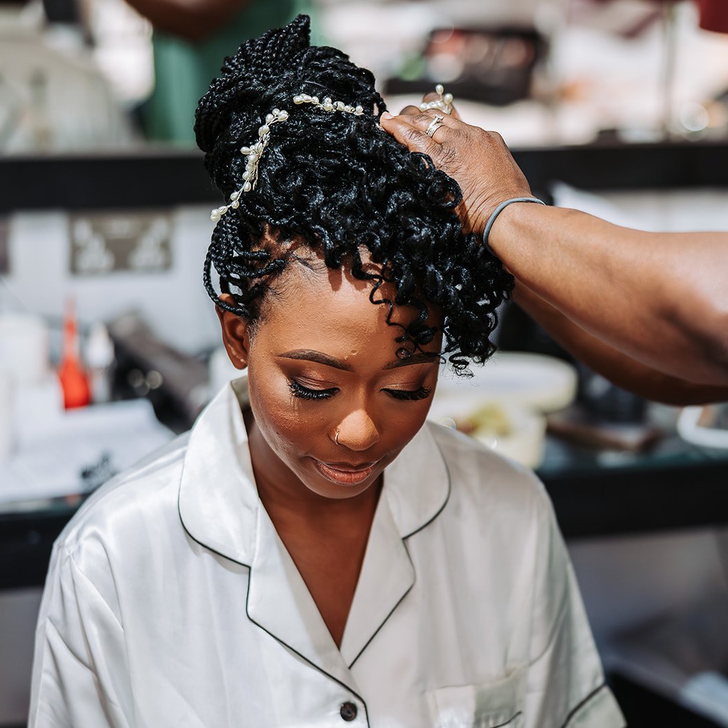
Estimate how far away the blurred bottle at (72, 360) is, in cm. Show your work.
Opposite edges: (67, 298), (85, 406)
True size ≈ 19.7 cm
Size in the image = √((85 - 67)² + (406 - 298)²) = 109 px
Focal length ≈ 1080 px
Distance from the camera = focal length · true size / size in the image = 1080 · 19.7 / 109 = 195.2 cm
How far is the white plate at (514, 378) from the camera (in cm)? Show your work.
Opposite edges: (440, 372), (576, 387)
True size ≈ 25.3 cm
Size in the image = √((576 - 440)² + (387 - 372)²) = 137 px
Distance from the camera = focal length · true size / size in the image = 1080 · 25.3 / 137 = 199.4 cm
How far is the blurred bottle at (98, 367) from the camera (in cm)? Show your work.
Opposite edges: (96, 322), (101, 403)
True size ≈ 14.8 cm
Size in the image = √((101 - 96)² + (403 - 322)²) = 81 px
Distance from the camera = focal length · true size / size in the image = 1080 · 14.8 / 81 = 197.3 cm
